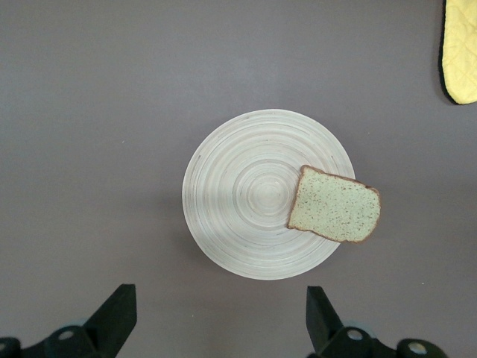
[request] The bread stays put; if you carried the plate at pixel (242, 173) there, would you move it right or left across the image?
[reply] right
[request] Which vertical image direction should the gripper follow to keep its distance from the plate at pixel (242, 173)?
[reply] down
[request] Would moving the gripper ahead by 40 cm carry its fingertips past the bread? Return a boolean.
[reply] true
